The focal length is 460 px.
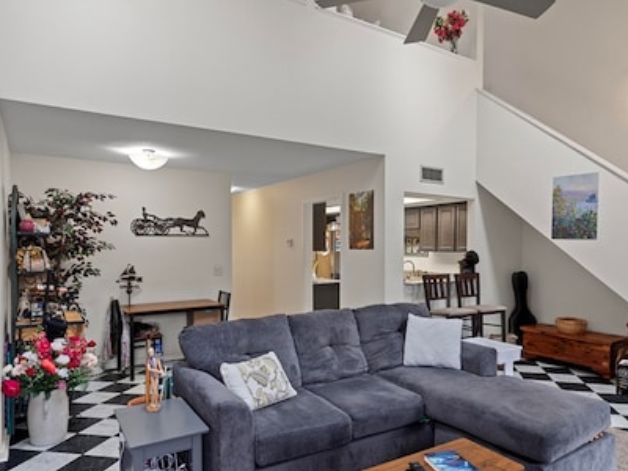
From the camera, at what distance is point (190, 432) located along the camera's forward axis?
2.27 metres

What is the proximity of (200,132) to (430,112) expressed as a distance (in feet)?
9.26

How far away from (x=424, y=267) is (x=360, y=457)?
15.6ft

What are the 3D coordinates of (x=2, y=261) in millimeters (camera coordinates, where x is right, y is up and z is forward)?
(-2228, -192, 3473)

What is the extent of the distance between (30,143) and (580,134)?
6312mm

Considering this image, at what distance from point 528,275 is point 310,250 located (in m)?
3.08

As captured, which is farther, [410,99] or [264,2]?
[410,99]

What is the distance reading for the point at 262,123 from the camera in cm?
432

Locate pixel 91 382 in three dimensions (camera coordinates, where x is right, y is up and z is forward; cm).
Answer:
(-231, -154, 495)

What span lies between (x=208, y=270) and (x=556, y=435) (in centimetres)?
479

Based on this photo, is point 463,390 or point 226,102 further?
point 226,102

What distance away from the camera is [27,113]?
3624mm

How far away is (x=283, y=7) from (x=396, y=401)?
3.65 m

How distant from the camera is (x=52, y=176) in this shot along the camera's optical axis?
17.5ft

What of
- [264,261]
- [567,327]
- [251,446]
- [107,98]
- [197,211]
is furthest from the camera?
[264,261]

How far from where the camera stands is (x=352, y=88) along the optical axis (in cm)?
489

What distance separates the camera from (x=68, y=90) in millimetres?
3496

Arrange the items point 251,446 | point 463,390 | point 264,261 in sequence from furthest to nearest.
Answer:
1. point 264,261
2. point 463,390
3. point 251,446

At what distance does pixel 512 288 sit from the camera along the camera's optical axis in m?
6.15

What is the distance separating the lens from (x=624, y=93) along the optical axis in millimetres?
5384

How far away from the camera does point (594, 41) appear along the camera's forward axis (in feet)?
18.6

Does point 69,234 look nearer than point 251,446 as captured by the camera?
No

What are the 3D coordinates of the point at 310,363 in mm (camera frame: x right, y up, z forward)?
(-19, -910, 3253)
